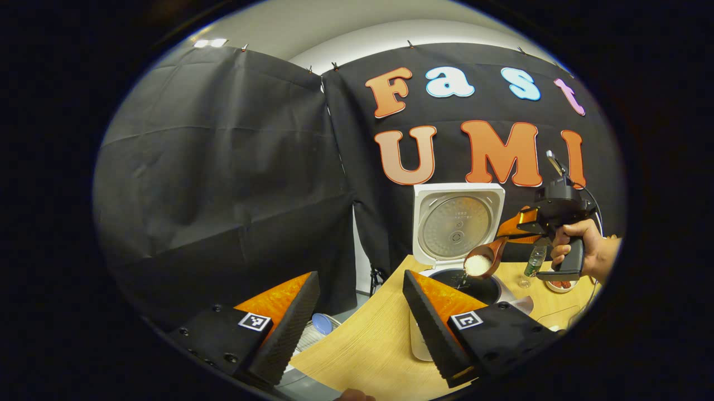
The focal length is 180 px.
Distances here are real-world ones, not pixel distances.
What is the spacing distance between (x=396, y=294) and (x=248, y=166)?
73.0cm

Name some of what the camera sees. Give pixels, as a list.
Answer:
- ceiling light (213,43)

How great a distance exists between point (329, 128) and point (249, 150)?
0.617m

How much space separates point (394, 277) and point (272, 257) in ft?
1.616

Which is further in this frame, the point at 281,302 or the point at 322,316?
the point at 322,316

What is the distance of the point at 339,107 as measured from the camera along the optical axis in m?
1.006

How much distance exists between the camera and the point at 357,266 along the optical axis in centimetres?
130.7

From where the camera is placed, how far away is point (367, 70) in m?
0.816

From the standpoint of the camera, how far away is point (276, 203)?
0.648m

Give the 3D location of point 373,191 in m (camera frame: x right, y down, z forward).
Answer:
(0.100, -0.075, 1.084)

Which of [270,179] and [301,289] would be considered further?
[270,179]

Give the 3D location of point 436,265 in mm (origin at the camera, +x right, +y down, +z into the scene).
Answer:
(224, 201, 439)

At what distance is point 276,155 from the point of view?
0.663m

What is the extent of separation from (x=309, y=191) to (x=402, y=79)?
32.95 inches

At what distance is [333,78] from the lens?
3.190ft

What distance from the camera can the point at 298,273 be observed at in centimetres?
73.3

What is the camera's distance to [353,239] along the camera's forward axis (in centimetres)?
121.9

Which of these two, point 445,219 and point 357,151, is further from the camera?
point 357,151
